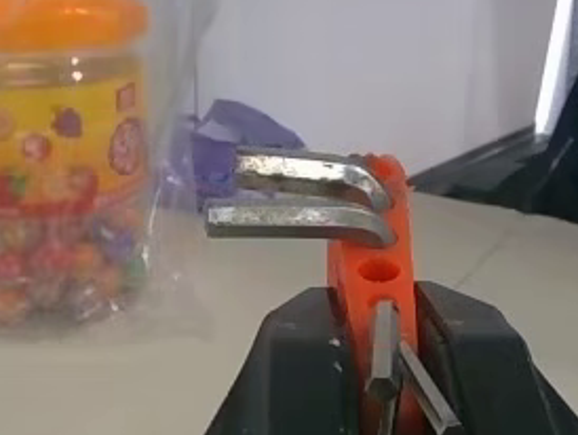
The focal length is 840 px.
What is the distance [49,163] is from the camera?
0.452 metres

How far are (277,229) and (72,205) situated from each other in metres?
0.396

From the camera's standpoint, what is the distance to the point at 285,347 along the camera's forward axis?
0.245ft

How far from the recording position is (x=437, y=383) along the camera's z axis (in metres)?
0.074

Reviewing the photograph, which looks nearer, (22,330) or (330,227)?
(330,227)

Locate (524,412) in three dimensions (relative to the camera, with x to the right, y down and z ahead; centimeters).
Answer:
(2.0, 1.6, 6.8)

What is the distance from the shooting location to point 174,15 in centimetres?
52.1

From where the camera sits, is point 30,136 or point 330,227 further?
point 30,136

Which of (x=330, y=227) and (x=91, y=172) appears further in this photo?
(x=91, y=172)

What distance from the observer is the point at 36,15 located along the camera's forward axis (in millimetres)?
438

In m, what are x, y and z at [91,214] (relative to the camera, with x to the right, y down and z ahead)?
(-0.112, -0.001, 0.475)

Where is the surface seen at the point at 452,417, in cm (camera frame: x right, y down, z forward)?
(1.4, 1.7, 6.8)

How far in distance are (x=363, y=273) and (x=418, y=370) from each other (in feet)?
0.047

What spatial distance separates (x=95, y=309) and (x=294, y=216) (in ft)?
1.389

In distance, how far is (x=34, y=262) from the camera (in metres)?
0.466

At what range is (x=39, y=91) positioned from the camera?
443 mm

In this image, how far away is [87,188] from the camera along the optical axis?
0.468 m

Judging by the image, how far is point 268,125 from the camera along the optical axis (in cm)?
69.6

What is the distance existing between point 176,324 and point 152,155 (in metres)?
0.106

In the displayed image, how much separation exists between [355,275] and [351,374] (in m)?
0.014
